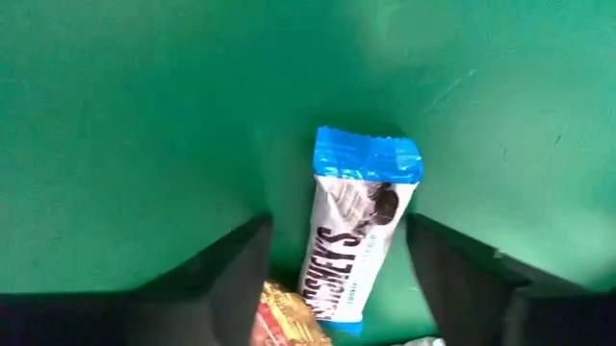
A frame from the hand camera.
[request] Q: how far are the fingertips from the blue-and-white candy bar near x=355, y=235?
[reply] ~14 mm
